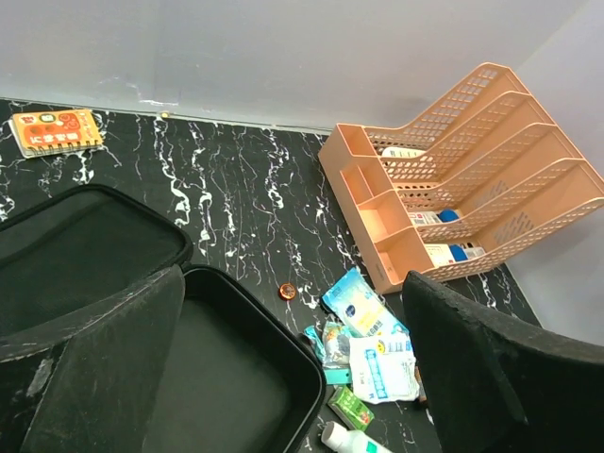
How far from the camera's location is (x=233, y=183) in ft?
2.137

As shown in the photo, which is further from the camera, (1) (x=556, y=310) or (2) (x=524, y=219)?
(1) (x=556, y=310)

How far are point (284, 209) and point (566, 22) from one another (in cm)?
71.5

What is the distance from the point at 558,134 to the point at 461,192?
20.2 centimetres

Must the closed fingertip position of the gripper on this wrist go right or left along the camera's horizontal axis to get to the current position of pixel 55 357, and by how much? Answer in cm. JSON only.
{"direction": "left", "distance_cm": 4.5}

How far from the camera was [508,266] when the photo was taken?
0.842m

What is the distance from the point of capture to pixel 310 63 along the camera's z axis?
2.303 ft

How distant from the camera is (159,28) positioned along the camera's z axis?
1.863 feet

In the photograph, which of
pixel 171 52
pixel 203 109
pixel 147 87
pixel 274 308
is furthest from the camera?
pixel 203 109

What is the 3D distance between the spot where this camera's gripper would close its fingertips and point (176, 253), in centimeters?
31.8

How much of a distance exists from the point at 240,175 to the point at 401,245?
1.041 ft

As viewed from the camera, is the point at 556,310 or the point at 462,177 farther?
the point at 556,310

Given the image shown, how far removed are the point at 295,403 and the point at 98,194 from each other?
38.7cm

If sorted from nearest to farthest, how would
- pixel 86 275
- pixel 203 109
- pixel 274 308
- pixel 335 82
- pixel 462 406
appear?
pixel 462 406, pixel 86 275, pixel 274 308, pixel 203 109, pixel 335 82

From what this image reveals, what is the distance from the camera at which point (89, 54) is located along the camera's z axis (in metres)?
0.569

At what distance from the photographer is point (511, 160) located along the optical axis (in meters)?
0.732

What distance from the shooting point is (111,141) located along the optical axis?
598 mm

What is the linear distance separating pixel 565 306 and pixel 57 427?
3.095ft

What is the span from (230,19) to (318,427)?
24.47 inches

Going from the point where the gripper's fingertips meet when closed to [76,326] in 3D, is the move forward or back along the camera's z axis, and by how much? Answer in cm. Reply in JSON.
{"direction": "back", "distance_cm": 6.3}

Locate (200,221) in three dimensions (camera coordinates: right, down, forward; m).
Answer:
(-0.149, -0.012, 0.584)

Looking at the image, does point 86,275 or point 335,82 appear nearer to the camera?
point 86,275

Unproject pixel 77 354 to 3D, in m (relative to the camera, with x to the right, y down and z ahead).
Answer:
(-0.047, 0.027, 0.079)

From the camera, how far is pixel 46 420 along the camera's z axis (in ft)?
0.229

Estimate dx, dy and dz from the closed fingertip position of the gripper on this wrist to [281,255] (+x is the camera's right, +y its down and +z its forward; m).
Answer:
(-0.020, 0.024, 0.462)

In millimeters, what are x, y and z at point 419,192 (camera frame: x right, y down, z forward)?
(253, -73, 751)

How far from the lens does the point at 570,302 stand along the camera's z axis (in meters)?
0.764
